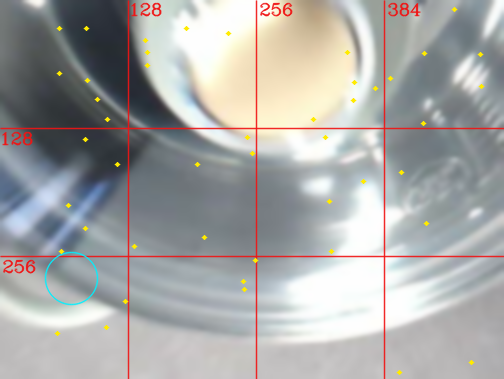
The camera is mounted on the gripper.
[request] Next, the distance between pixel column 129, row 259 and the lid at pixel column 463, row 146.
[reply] approx. 127 mm
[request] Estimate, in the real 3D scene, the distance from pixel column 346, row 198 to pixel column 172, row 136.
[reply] approx. 75 mm
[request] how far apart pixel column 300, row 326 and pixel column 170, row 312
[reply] approx. 47 mm
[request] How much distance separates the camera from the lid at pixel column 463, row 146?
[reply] approx. 280 mm
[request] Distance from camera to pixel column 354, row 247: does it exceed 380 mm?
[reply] no
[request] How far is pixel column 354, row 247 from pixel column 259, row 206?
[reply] approx. 41 mm
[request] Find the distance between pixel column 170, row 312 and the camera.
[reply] approx. 279 mm
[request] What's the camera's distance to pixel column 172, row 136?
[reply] approx. 313 mm
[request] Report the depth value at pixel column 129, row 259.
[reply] approx. 279 mm
